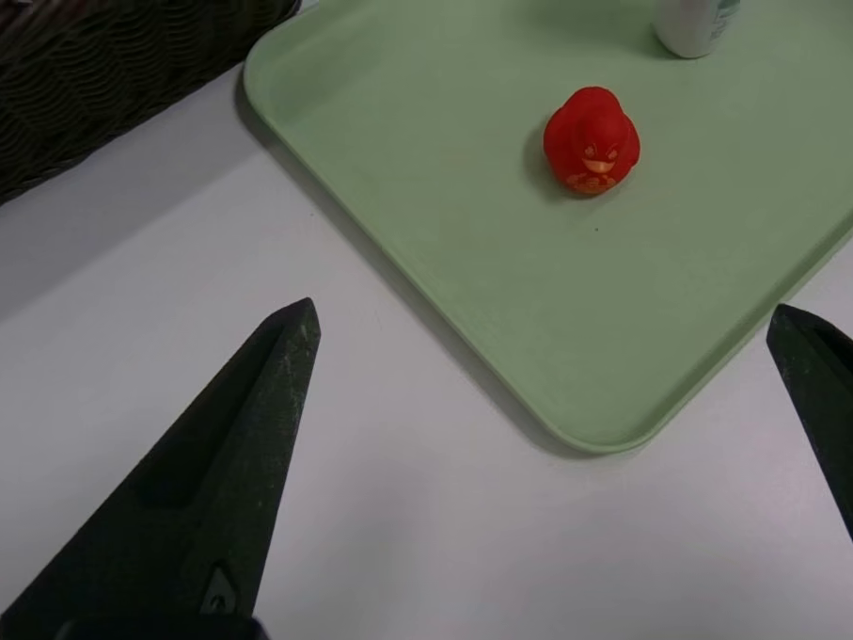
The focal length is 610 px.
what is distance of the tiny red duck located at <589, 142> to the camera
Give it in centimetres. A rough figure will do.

27 centimetres

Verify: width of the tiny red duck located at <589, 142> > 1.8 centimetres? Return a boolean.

true

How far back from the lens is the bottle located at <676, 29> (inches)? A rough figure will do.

13 inches

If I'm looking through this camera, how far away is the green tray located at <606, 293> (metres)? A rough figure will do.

0.29 metres

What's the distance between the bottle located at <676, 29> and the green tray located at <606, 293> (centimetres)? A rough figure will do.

15 centimetres

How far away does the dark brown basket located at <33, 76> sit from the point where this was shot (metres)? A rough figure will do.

0.22 metres

